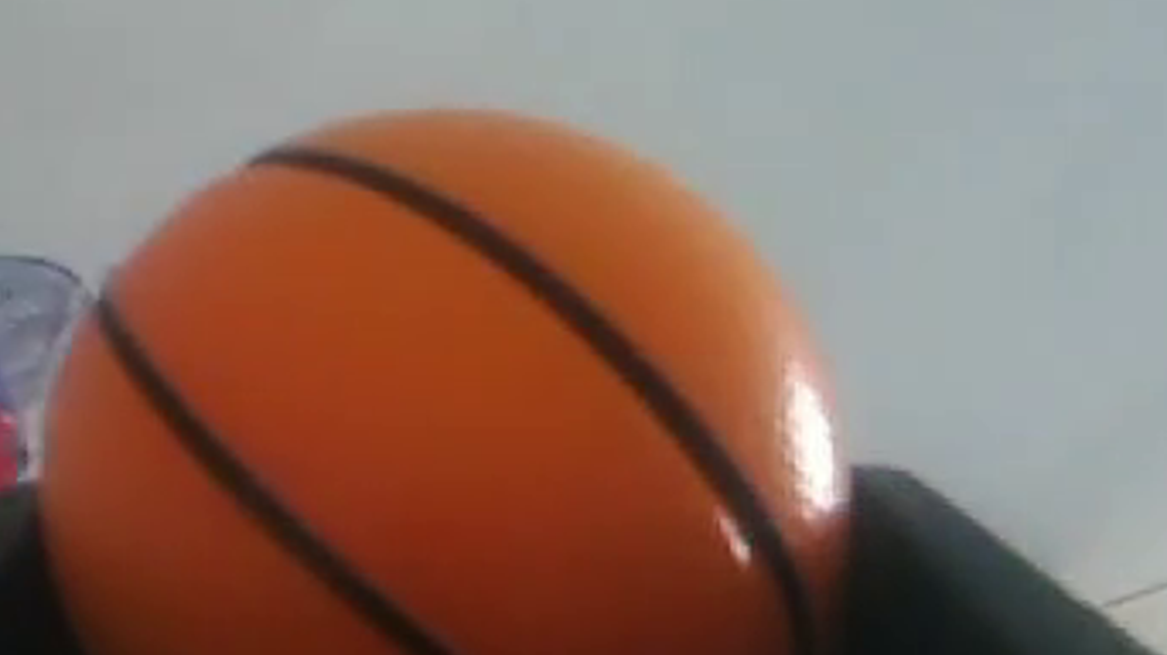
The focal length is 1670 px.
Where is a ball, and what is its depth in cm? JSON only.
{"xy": [441, 496], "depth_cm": 10.0}
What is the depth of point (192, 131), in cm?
22.3
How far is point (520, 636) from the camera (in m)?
0.100
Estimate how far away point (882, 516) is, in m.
0.108
